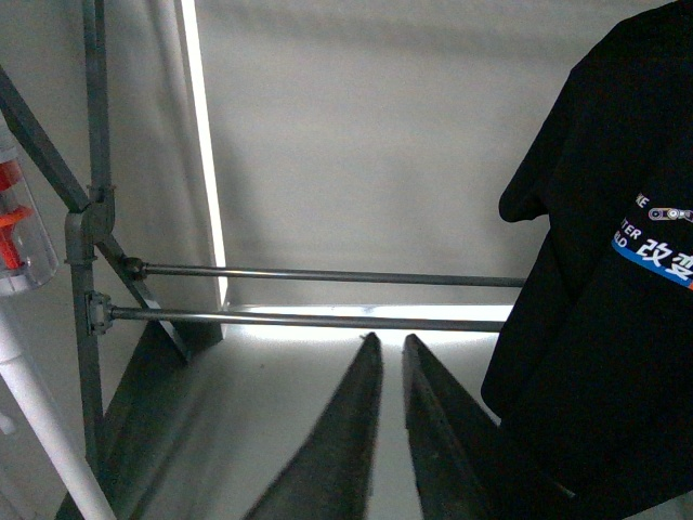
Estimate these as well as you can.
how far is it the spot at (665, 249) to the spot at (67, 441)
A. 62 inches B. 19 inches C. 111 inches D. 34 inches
D.
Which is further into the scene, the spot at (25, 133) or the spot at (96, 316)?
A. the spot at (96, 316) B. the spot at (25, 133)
A.
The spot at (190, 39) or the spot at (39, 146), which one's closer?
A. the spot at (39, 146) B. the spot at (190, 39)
A.
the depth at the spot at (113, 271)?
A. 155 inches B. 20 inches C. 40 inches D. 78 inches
C.
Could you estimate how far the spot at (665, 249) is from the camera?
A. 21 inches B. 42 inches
A.
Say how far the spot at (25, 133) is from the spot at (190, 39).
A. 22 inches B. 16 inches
A.
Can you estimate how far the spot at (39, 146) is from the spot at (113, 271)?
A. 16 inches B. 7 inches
A.
